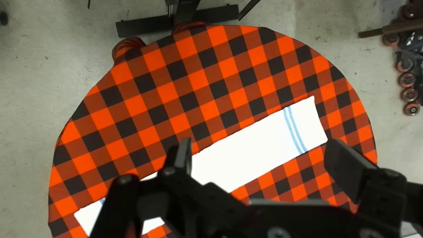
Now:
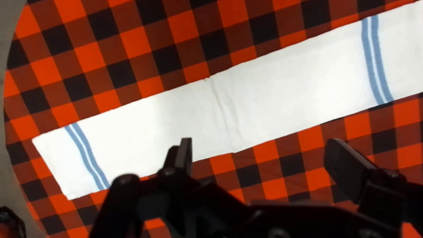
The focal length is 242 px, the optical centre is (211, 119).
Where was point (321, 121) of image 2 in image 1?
[270, 169]
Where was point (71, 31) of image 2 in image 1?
[104, 134]
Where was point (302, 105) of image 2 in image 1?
[258, 160]
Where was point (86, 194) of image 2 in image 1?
out of view
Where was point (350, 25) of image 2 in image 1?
[278, 111]
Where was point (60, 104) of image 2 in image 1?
[94, 184]
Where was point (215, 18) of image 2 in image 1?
[199, 116]
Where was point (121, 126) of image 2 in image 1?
hidden
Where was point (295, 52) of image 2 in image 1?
[249, 130]
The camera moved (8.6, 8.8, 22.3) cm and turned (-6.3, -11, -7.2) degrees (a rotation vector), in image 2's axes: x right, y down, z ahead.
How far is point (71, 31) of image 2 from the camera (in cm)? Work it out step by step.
In image 1: (104, 134)
Lens distortion: small
With the camera's turn undone = (104, 134) rotated by (6.3, 11, 7.2) degrees = (156, 97)
Parallax in x = 156 - 71 = 85 px
Pixels from centre = 156 - 211 = -55 px
Depth = (focal length * move right - pixels from centre * move ahead) / parallax = (242 * 8.6 - (-55) * 22.3) / 85 = (2081.2 - (-1226.5)) / 85 = 3307.7 / 85 = 38.9 cm
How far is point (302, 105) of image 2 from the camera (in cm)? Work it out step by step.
In image 1: (258, 160)
Lens distortion: small
With the camera's turn undone = (258, 160) rotated by (6.3, 11, 7.2) degrees = (303, 143)
Parallax in y = 143 - 105 = 38 px
Pixels from centre = 143 - 119 = 24 px
Depth = (focal length * move down - pixels from centre * move ahead) / parallax = (242 * 8.8 - 24 * 22.3) / 38 = (2129.6 - 535.2) / 38 = 1594.4 / 38 = 42.0 cm
